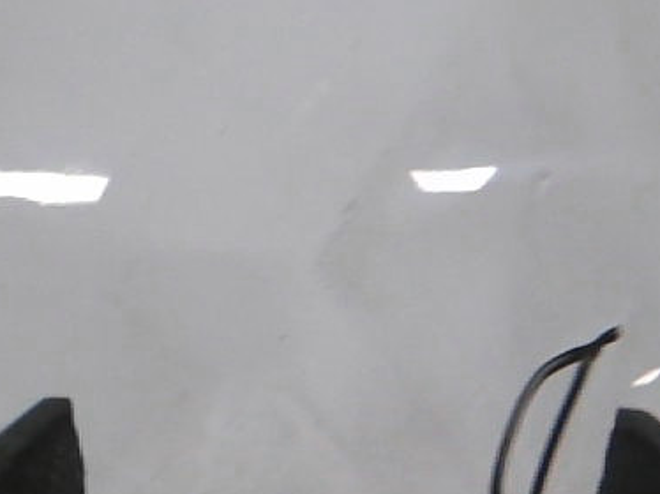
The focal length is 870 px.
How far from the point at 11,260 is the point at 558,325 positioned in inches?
5.29

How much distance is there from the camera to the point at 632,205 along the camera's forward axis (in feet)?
0.733

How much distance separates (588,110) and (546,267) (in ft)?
0.127

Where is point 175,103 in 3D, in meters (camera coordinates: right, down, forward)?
(-0.026, -0.024, 0.144)

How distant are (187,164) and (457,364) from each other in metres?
0.083

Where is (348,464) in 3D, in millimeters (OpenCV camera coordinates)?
(4, 46, 184)

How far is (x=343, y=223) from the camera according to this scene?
6.70 inches

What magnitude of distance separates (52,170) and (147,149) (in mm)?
16

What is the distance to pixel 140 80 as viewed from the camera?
139mm

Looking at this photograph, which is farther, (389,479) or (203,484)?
(389,479)

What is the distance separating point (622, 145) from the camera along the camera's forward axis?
21.6 centimetres

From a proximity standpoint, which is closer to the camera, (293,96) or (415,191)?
(293,96)

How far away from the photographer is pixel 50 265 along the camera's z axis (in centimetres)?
13.8

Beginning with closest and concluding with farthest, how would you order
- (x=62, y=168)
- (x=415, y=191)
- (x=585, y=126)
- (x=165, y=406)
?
(x=62, y=168), (x=165, y=406), (x=415, y=191), (x=585, y=126)

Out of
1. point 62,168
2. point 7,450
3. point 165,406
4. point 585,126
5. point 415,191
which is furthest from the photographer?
point 585,126

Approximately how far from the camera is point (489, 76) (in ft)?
0.604

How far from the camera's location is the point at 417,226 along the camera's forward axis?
0.182m

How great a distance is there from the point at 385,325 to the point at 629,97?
0.287 ft

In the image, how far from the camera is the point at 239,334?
6.36 inches

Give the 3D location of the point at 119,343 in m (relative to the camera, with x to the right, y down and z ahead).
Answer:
(-0.035, 0.016, 0.148)

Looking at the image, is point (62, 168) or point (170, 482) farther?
point (170, 482)

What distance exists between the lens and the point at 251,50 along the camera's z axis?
150 mm
